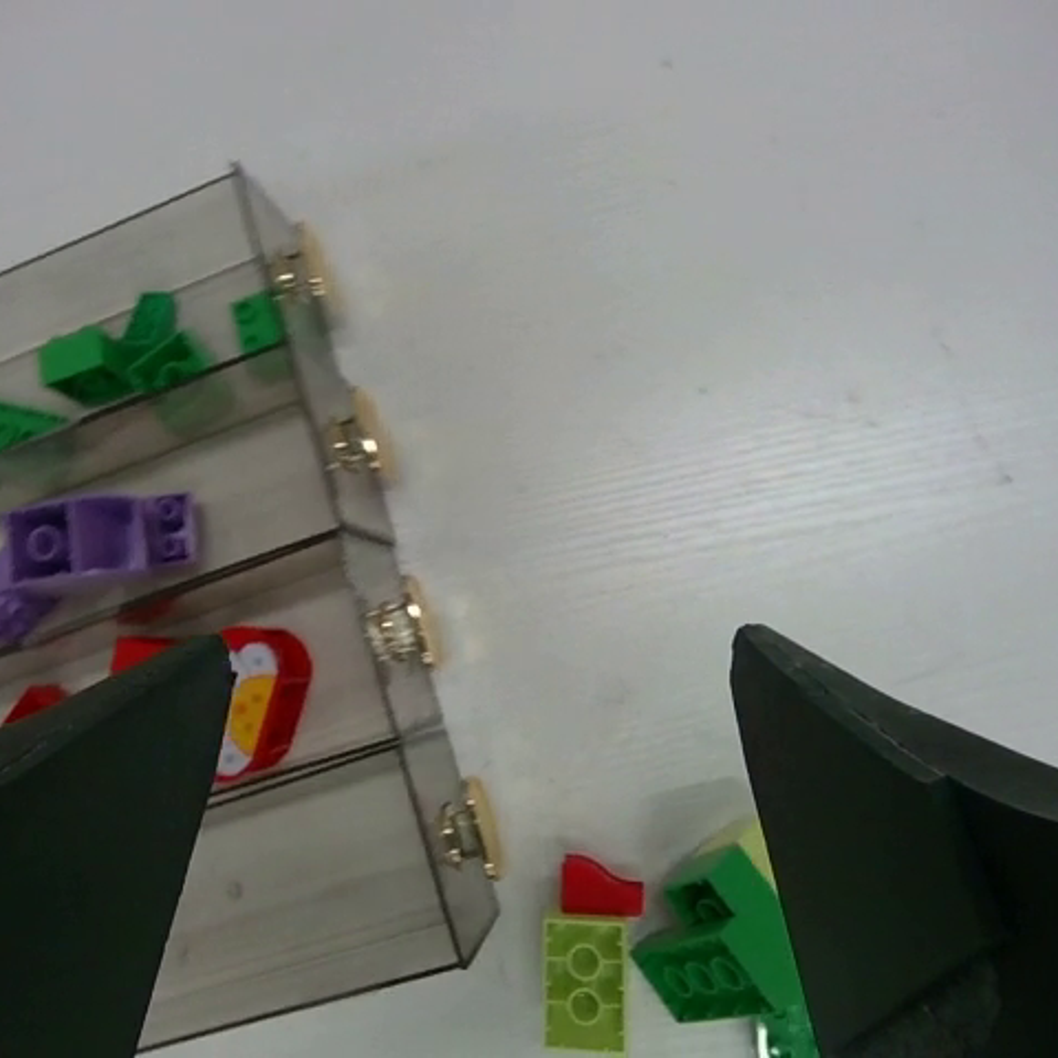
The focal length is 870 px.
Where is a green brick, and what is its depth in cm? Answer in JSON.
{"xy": [585, 948], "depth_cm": 33.3}
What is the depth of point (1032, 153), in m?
0.361
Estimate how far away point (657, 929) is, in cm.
34.5
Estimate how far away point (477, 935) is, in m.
0.338
